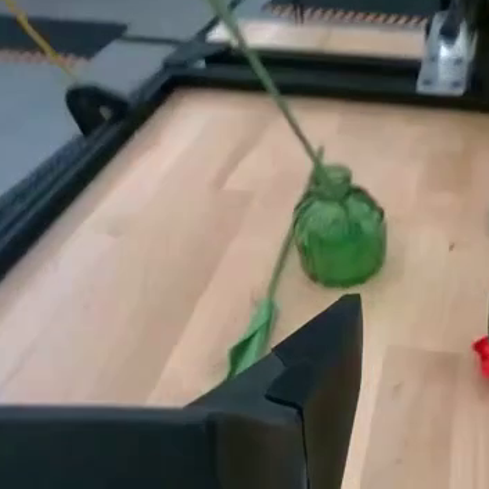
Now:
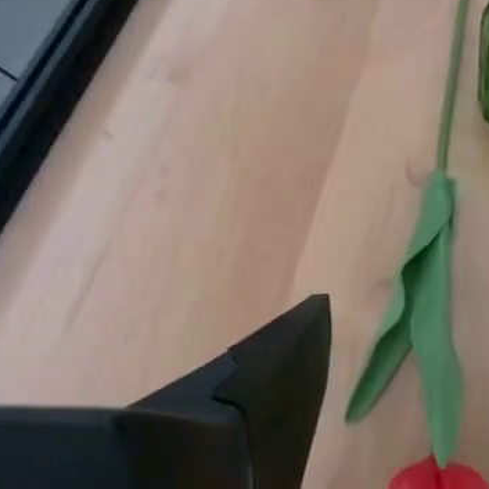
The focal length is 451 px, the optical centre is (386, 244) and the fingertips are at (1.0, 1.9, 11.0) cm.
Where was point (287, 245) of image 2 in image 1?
[167, 342]
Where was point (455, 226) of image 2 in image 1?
[270, 328]
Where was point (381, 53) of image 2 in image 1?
[248, 226]
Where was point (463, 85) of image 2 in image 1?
[294, 248]
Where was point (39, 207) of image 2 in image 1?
out of view
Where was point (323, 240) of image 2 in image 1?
[191, 338]
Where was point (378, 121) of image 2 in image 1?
[239, 267]
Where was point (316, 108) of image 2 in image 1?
[201, 259]
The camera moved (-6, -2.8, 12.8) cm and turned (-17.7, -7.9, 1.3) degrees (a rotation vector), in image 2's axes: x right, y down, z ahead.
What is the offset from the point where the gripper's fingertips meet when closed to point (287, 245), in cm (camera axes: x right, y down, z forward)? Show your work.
Match in image 1: (167, 342)
Lens distortion: too large to triangulate
Depth by eye ≈ 18.8 cm
Right of the camera = (x - centre x) · depth / focal length = (287 - 386) · 18.8 / 451 = -4.1 cm
Down from the camera = (y - centre y) · depth / focal length = (245 - 244) · 18.8 / 451 = 0.0 cm
From the fingertips = (right, down, depth) - fingertips = (-4.1, 0.0, 18.8) - (1.0, 1.9, 11.0) = (-5.1, -1.9, 7.8) cm
Is that point where the fingertips would close? no
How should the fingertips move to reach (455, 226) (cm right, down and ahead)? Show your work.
Match in image 1: (270, 328)
Lens distortion: small
Corrected for the turn = (270, 328) rotated by (17.7, 7.9, -1.3) degrees = (336, 189)
Disparity in x = 336 - 455 = -119 px
Pixels from centre = 336 - 386 = -50 px
Depth = (focal length · move right - pixels from centre · move ahead) / disparity = (451 · (-6) - (-50) · 12.8) / (-119) = (-2706 - (-640)) / (-119) = -2066 / (-119) = 17.4 cm
Right of the camera = (x - centre x) · depth / focal length = (455 - 386) · 17.4 / 451 = 2.7 cm
Down from the camera = (y - centre y) · depth / focal length = (226 - 244) · 17.4 / 451 = -0.7 cm
From the fingertips = (right, down, depth) - fingertips = (2.7, -0.7, 17.4) - (1.0, 1.9, 11.0) = (1.7, -2.6, 6.4) cm
Is that point where the fingertips would close? no
